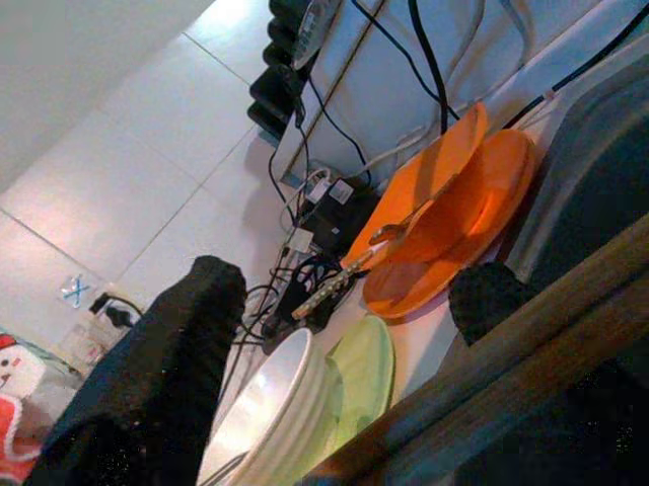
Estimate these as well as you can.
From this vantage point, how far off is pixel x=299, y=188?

85.3 centimetres

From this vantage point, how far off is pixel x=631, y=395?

6.4 centimetres

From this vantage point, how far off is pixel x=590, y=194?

26.8 centimetres

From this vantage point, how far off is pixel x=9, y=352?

71.3 centimetres

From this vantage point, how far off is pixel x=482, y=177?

33.5 centimetres

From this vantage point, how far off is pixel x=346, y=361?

37.9 centimetres

